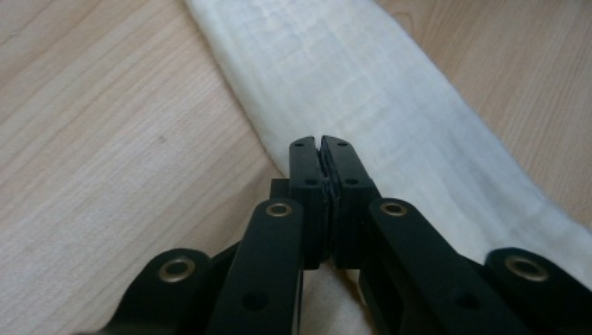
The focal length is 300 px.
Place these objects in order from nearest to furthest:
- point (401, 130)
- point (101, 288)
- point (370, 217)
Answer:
point (370, 217) → point (101, 288) → point (401, 130)

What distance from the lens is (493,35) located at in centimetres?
15.8

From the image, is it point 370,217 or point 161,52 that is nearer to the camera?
point 370,217

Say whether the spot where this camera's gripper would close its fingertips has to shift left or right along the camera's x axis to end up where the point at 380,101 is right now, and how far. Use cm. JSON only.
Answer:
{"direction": "right", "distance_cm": 2.3}

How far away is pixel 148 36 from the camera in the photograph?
0.128 metres

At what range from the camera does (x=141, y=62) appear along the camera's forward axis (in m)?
0.123

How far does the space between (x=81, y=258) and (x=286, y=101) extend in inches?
3.32

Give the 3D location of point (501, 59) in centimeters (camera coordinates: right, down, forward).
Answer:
(10.5, -5.5, 15.3)

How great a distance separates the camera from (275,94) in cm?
10.9

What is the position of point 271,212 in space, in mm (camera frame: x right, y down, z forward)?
(-6, 11, 74)

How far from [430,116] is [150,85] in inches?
4.36

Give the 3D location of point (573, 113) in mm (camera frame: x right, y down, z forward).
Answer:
(135, -26, 146)

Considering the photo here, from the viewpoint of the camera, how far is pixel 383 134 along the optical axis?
0.363 ft

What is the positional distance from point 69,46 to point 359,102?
11.8cm

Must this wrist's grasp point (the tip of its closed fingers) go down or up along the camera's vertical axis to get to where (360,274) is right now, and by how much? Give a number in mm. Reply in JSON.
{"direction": "down", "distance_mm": 27}

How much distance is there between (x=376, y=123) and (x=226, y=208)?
2.47 inches

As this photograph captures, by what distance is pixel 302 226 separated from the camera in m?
0.068

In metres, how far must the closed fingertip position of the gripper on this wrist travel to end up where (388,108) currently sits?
0.037

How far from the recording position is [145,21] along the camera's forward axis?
0.426ft

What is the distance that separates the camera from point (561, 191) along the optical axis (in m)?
0.129

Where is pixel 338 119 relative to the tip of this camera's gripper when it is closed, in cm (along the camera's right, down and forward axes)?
(0.6, -2.0, 0.0)

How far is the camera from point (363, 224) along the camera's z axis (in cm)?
7.7

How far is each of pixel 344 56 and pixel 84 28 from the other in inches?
4.26

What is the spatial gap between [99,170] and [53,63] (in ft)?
0.166

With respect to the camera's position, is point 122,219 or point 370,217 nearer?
point 370,217

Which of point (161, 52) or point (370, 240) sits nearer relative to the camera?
point (370, 240)

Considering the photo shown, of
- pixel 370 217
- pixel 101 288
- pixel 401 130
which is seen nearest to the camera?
pixel 370 217
